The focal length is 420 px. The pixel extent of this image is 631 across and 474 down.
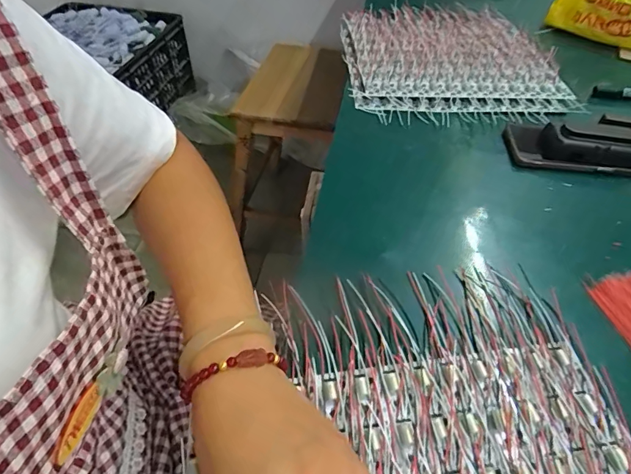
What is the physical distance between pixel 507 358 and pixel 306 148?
118.0 centimetres

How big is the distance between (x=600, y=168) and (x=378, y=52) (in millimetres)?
336

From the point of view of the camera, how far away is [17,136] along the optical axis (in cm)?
20.8

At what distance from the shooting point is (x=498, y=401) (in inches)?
11.55

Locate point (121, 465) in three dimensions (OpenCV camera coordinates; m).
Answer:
(-0.136, 0.161, 0.304)

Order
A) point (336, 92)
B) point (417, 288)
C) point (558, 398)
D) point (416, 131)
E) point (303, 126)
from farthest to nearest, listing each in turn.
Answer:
point (336, 92), point (303, 126), point (416, 131), point (417, 288), point (558, 398)

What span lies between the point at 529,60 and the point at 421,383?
53.3 cm

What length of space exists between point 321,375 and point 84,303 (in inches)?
6.55

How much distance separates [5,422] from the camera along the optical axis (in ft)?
0.57

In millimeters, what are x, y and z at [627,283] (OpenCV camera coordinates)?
(269, 40, 351)

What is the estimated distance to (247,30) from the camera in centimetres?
146.4

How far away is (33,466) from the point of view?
0.20 m

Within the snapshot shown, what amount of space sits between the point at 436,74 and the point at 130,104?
1.409ft

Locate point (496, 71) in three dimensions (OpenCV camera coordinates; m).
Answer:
(0.261, -0.239, 0.587)

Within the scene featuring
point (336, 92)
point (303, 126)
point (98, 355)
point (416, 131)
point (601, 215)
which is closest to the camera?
point (98, 355)

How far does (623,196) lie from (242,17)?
140.9 centimetres

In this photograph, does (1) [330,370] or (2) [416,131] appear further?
(2) [416,131]

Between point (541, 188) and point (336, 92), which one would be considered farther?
point (336, 92)

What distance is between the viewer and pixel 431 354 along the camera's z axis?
318mm

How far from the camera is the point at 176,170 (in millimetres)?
347

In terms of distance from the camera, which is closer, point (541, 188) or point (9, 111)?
point (9, 111)

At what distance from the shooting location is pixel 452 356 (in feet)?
1.04

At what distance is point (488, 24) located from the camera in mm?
678
